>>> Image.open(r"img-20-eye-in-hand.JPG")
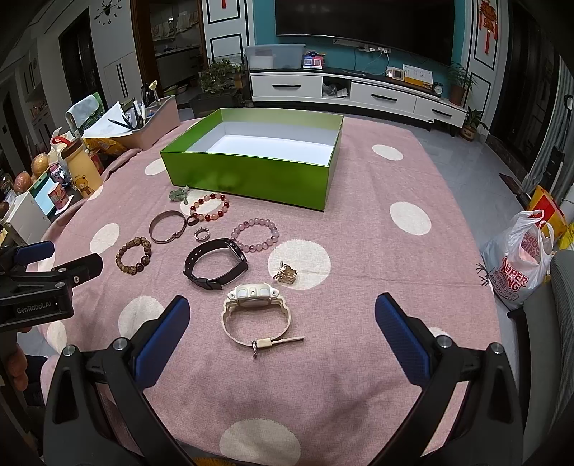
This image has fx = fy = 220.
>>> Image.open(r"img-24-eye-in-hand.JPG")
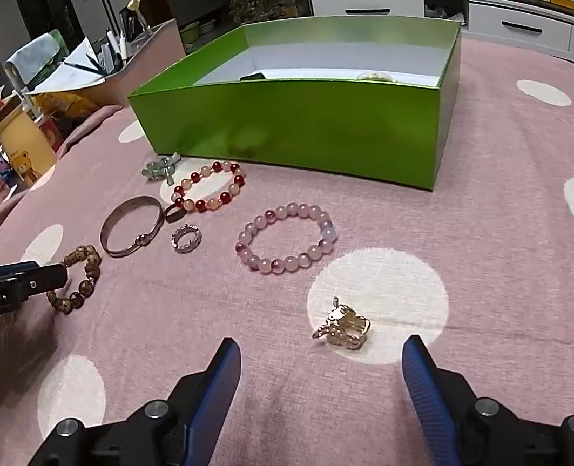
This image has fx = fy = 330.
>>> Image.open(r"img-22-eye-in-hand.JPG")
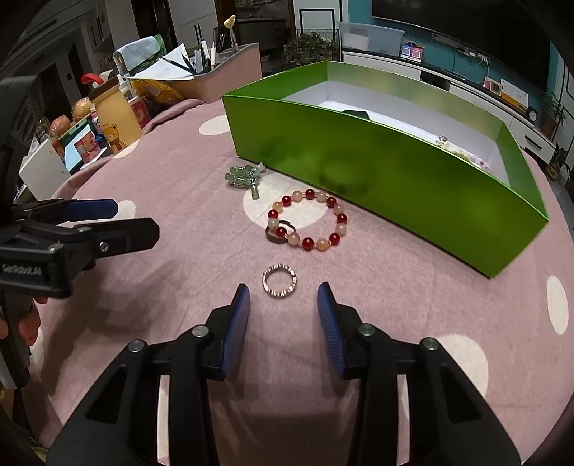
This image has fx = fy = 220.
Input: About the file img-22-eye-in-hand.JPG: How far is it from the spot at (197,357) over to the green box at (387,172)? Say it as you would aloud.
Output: Fourteen centimetres.
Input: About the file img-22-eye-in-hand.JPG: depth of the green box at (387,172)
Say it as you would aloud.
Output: Thirteen centimetres.
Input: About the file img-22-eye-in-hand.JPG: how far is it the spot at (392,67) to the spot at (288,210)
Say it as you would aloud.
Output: One hundred seventy centimetres.
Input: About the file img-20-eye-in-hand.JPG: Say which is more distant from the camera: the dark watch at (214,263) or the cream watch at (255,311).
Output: The dark watch.
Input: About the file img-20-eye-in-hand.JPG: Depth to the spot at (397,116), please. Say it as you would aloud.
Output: One hundred sixty centimetres.
